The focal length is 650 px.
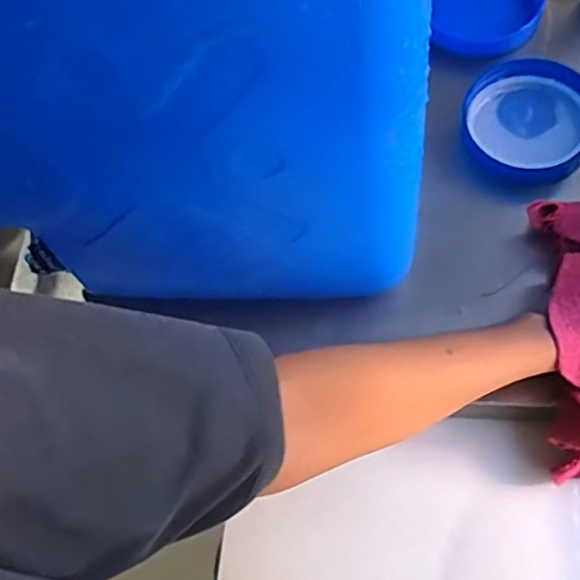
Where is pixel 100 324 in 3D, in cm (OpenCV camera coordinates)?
(-7.8, 1.6, 27.8)

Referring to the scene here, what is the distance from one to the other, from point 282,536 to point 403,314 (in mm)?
209

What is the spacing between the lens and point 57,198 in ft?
1.408

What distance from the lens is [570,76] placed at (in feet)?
2.004

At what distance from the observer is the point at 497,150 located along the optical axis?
1.930 ft

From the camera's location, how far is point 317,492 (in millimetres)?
518

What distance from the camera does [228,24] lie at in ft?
0.997

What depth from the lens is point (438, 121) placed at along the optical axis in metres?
0.676

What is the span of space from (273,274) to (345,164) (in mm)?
139

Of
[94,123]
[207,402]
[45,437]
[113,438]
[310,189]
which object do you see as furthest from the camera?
[310,189]

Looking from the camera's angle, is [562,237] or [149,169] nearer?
[149,169]

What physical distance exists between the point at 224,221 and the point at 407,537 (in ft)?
0.949

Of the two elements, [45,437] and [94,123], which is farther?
[94,123]

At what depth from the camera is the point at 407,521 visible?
50.9cm

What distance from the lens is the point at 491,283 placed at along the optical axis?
55.6cm

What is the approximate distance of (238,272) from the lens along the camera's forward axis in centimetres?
50.1

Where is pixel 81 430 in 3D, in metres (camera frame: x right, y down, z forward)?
(-0.077, 0.053, 0.245)

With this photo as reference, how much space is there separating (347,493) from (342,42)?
1.144ft

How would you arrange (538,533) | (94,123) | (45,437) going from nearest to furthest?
(45,437) → (94,123) → (538,533)

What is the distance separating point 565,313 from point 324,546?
0.267 m

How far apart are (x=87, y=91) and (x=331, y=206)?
15.6 cm

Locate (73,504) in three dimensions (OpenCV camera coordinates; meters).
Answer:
(-0.076, 0.076, 0.230)

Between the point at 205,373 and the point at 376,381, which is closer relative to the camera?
the point at 205,373
